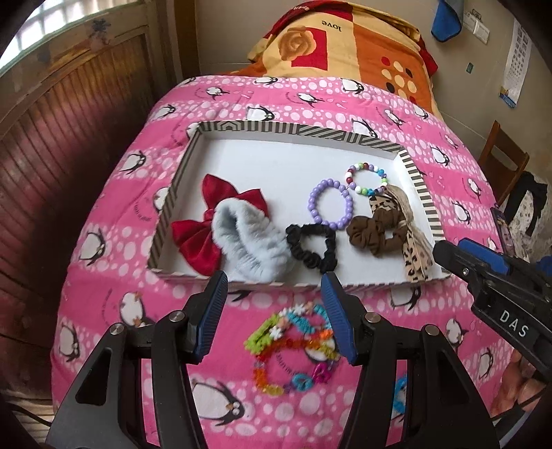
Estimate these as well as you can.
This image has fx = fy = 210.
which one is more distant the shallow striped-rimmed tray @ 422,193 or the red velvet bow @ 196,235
The shallow striped-rimmed tray is more distant.
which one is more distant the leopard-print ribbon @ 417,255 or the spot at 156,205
The spot at 156,205 is more distant.
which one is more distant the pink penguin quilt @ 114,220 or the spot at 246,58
The spot at 246,58 is more distant.
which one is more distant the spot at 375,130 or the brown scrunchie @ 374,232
The spot at 375,130 is more distant.
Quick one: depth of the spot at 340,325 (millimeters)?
Approximately 82 mm.
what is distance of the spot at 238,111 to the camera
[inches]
About 13.5 in.
